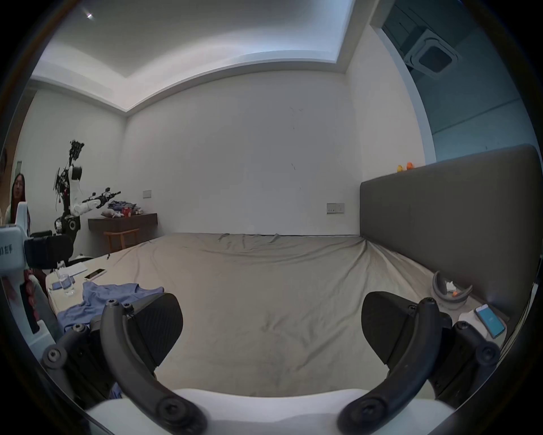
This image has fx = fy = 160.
> What distance separates the spot at (354, 274) from the camera?
Options: 92.8cm | 141.0cm | 61.1cm
61.1cm
> In this picture, how far from the camera is the spot at (227, 250)?
Options: 32.1cm | 102.4cm | 57.3cm
102.4cm
> What distance is the spot at (232, 89) from the camera at?
Options: 139.5cm | 277.1cm
139.5cm
> Need depth of the spot at (406, 227) from the camera.
Options: 146.6cm | 67.4cm
67.4cm
